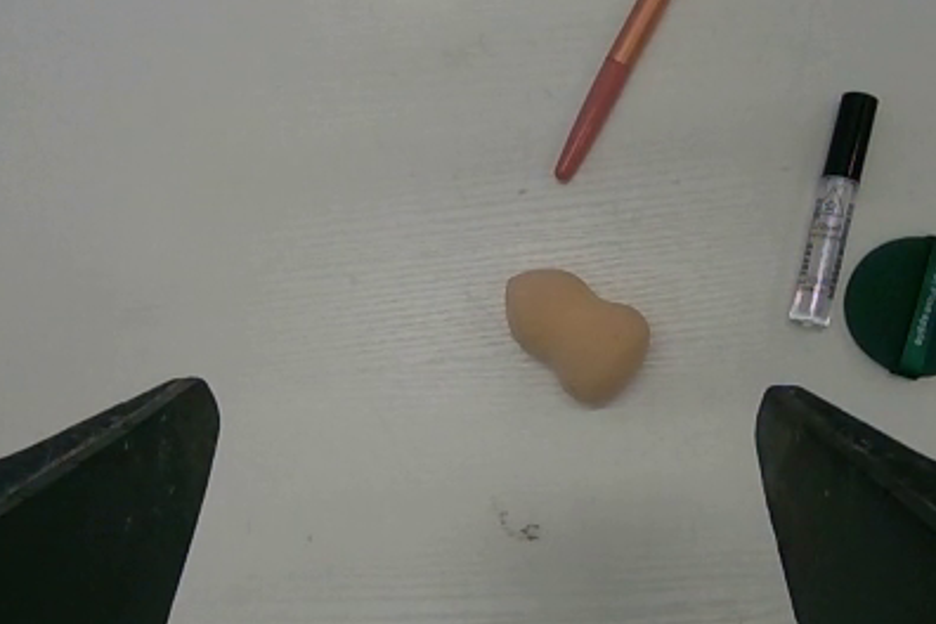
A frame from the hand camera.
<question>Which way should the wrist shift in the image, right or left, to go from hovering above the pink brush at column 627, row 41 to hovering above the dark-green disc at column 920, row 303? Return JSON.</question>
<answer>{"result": "right"}</answer>
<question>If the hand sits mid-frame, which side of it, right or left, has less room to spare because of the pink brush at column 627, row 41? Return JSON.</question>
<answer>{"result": "right"}</answer>
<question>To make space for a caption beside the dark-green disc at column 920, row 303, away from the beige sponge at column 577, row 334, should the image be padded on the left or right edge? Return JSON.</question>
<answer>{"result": "right"}</answer>
